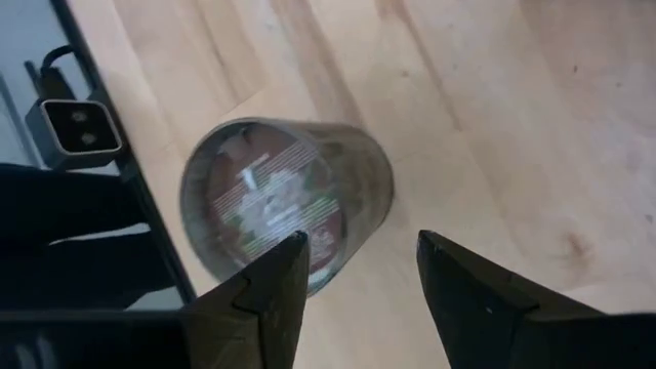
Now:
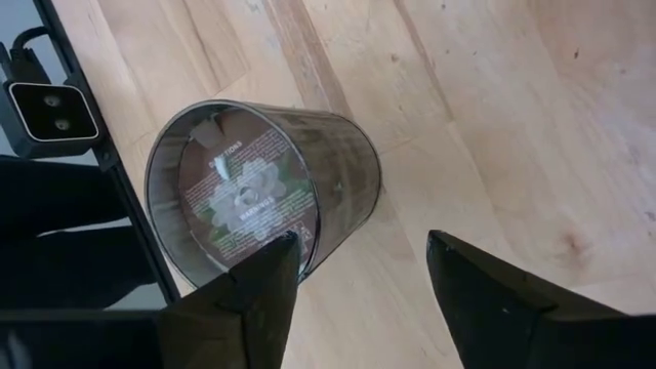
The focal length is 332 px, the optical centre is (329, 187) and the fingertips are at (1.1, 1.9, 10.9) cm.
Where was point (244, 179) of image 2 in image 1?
[270, 189]
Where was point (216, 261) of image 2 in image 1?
[243, 265]
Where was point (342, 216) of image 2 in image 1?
[361, 222]
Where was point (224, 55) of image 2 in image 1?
[243, 72]
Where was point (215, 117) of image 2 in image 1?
[244, 132]
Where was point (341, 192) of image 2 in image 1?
[362, 200]
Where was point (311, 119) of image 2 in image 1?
[331, 133]
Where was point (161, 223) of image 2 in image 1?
[193, 231]
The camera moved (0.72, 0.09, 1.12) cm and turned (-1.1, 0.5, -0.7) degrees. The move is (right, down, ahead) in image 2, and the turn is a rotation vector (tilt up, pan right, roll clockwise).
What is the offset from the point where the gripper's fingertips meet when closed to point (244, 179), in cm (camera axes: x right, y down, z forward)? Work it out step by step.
In image 1: (270, 189)
Lens distortion: small
Corrected for the turn = (270, 189) rotated by (1.1, -0.5, 0.7) degrees = (267, 182)
Parallax in x = 267 - 244 = 23 px
Pixels from centre = 267 - 329 = -62 px
Depth = (focal length * move right - pixels from centre * move ahead) / parallax = (332 * 0.72 - (-62) * 1.12) / 23 = (239.04 - (-69.44)) / 23 = 308.48 / 23 = 13.4 cm
Right of the camera = (x - centre x) * depth / focal length = (244 - 329) * 13.4 / 332 = -3.4 cm
Down from the camera = (y - centre y) * depth / focal length = (179 - 187) * 13.4 / 332 = -0.3 cm
From the fingertips = (right, down, depth) - fingertips = (-3.4, -0.3, 13.4) - (1.1, 1.9, 10.9) = (-4.5, -2.2, 2.5) cm
Would the fingertips close on that exact spot? no
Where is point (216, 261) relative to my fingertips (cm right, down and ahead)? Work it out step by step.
In image 1: (243, 265)
Lens distortion: small
Corrected for the turn = (243, 265) rotated by (1.1, -0.5, 0.7) degrees = (239, 257)
Parallax in x = 239 - 216 = 23 px
Pixels from centre = 239 - 329 = -90 px
Depth = (focal length * move right - pixels from centre * move ahead) / parallax = (332 * 0.72 - (-90) * 1.12) / 23 = (239.04 - (-100.8)) / 23 = 339.84 / 23 = 14.8 cm
Right of the camera = (x - centre x) * depth / focal length = (216 - 329) * 14.8 / 332 = -5.0 cm
Down from the camera = (y - centre y) * depth / focal length = (261 - 187) * 14.8 / 332 = 3.3 cm
From the fingertips = (right, down, depth) - fingertips = (-5.0, 3.3, 14.8) - (1.1, 1.9, 10.9) = (-6.1, 1.4, 3.9) cm
Would the fingertips close on that exact spot? no
